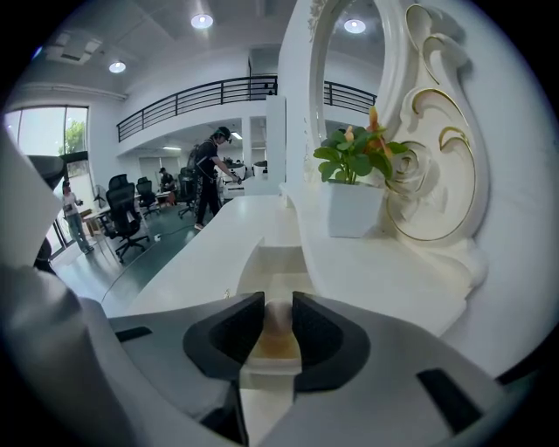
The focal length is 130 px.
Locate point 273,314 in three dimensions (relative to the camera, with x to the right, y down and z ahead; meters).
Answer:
(-0.005, 0.075, 0.098)

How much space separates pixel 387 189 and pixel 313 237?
0.12 metres

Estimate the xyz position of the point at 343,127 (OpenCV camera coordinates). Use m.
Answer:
(0.197, -0.302, 0.328)

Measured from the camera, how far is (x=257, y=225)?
0.43 meters

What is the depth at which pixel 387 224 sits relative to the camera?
165 millimetres

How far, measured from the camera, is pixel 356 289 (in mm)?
95

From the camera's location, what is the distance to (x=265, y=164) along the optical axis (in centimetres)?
295.3

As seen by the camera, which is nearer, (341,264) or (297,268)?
(341,264)

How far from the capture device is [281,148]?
164.1 cm

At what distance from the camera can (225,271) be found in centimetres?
24.1

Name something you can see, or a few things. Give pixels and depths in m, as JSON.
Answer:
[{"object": "white pot", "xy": [349, 215], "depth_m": 0.143}, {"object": "small makeup bottle", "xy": [278, 328], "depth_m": 0.096}]

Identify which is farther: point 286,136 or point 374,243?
point 286,136

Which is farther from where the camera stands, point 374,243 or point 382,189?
point 374,243

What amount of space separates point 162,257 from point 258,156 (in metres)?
3.58

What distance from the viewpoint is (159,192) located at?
3565mm

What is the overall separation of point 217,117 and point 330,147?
172.06 inches

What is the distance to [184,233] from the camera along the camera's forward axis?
2037mm

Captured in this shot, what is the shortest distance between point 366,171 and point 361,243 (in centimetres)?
8.9
